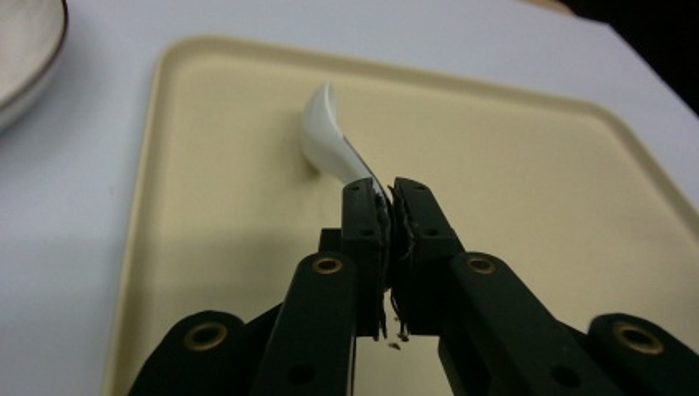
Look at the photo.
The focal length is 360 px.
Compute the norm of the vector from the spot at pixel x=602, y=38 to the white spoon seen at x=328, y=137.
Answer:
20.3 in
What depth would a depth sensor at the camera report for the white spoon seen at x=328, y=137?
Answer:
6.0 in
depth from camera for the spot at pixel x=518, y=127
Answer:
10.9 in
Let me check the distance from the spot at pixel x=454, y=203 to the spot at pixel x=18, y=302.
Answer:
7.7 in
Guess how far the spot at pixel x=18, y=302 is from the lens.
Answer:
4.6 in
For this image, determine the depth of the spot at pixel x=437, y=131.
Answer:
9.4 in
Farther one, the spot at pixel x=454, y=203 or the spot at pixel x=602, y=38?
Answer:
the spot at pixel x=602, y=38
